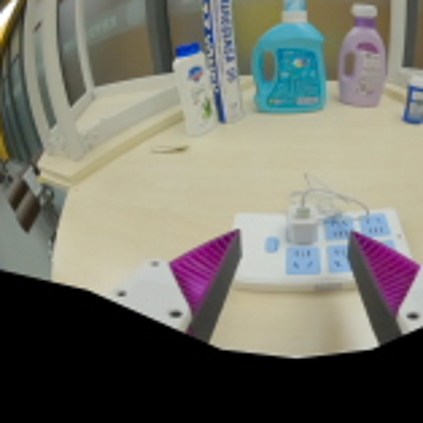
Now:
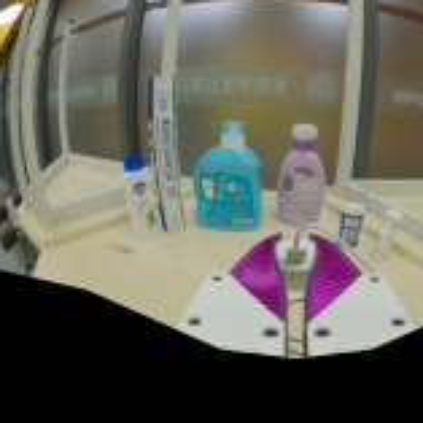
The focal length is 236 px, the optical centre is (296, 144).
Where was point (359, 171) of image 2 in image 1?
[409, 61]
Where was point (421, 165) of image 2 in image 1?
out of view
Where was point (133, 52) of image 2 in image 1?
out of view
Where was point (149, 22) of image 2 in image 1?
out of view
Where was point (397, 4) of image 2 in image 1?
out of view
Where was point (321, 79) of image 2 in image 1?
out of view
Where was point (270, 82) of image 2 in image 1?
out of view
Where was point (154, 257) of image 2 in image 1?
[216, 148]
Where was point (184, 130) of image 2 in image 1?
hidden
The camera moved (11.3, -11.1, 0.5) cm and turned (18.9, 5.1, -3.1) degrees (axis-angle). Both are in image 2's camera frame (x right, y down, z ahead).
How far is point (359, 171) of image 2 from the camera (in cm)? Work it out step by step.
Match in image 1: (409, 61)
Lens distortion: too large to triangulate
Depth by eye ≈ 87.8 cm
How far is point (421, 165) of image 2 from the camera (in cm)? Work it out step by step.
Match in image 1: out of view, so can't triangulate
Depth by eye ≈ 97.1 cm
